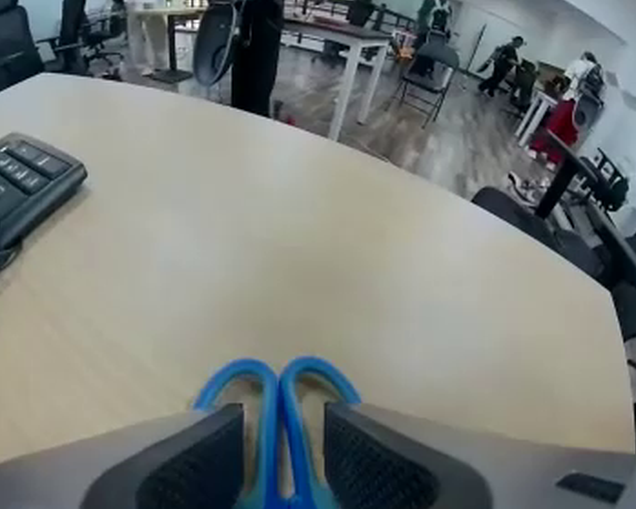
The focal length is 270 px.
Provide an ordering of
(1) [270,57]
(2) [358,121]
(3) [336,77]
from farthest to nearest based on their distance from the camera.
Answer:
(3) [336,77] > (2) [358,121] > (1) [270,57]

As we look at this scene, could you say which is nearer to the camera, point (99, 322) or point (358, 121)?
point (99, 322)

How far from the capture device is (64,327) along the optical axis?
0.309 ft

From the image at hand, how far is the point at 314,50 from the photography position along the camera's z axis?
12.870 ft

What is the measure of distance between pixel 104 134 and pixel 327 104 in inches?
101.01

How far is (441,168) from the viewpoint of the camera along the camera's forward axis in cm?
204.7

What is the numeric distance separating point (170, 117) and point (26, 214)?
0.176m

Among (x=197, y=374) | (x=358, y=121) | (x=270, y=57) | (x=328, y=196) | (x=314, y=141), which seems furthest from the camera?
(x=358, y=121)

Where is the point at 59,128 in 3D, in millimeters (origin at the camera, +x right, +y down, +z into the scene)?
(-266, -140, 202)

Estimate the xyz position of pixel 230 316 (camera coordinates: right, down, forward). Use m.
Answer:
(-0.041, 0.029, 0.122)

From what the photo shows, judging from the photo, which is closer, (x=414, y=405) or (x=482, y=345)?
(x=414, y=405)

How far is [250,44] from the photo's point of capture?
126.5 cm

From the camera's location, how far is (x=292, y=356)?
0.382 feet

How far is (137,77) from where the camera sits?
2.296 m

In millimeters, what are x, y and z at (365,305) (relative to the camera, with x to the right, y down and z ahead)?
(25, 27, 144)

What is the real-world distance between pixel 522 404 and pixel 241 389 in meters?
0.150

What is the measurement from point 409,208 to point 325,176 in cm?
7.0

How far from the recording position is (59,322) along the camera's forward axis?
0.095m

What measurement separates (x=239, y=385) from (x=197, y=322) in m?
0.035

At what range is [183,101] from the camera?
0.910 ft

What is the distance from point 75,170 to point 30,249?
0.064 meters

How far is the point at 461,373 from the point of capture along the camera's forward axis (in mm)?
130

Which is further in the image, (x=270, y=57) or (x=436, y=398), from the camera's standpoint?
(x=270, y=57)
